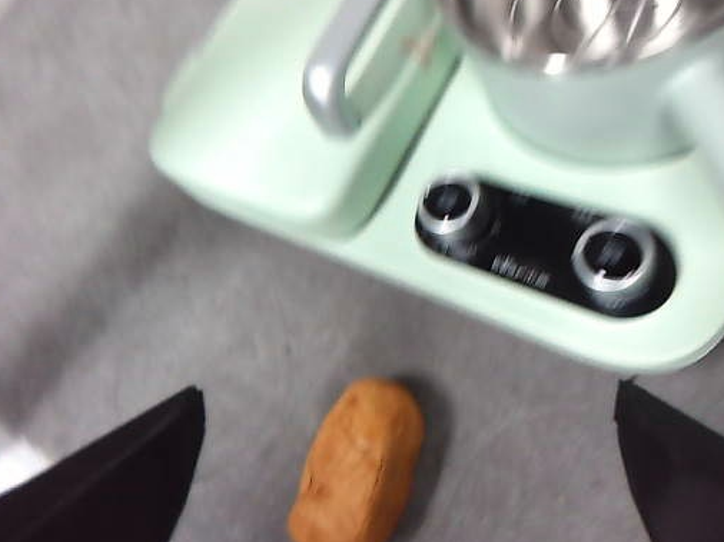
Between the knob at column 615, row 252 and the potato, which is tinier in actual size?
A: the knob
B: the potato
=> A
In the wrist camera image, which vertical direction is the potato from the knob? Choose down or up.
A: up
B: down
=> B
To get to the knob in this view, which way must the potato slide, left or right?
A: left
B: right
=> B
